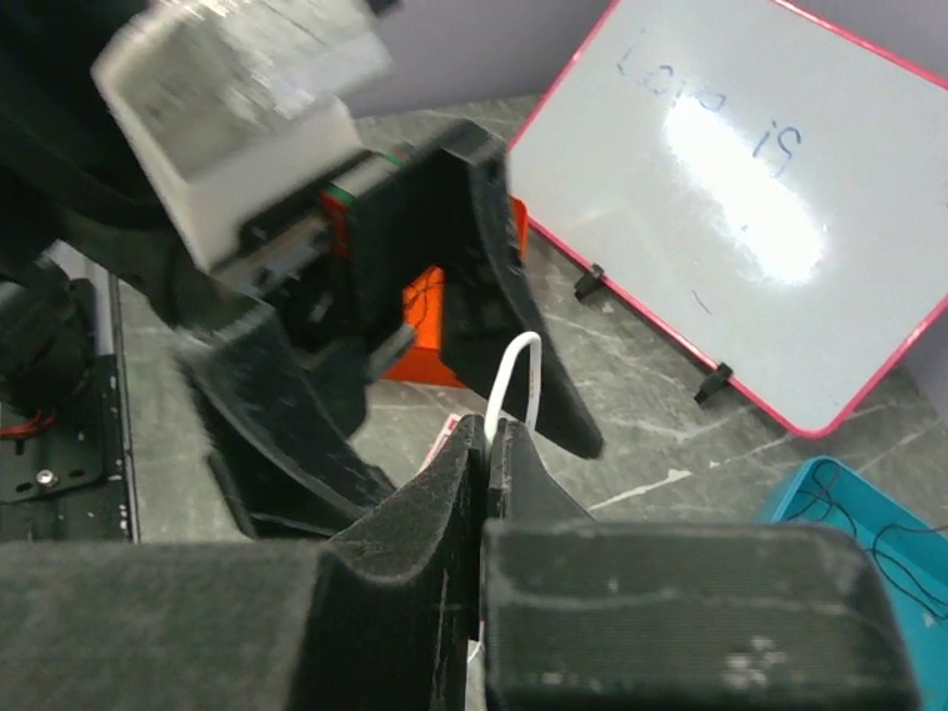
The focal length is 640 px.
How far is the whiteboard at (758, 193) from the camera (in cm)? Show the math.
Physical span ~ 29.7 cm
Edges: (657, 323), (873, 47)
Span in the image = sqrt((873 - 657)**2 + (323 - 47)**2) = 350 px
Depth = focal length * physical span / span in the image = 640 * 29.7 / 350 = 54.3 cm
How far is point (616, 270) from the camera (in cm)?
61.9
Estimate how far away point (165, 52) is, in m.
0.121
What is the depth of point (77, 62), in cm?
16.8
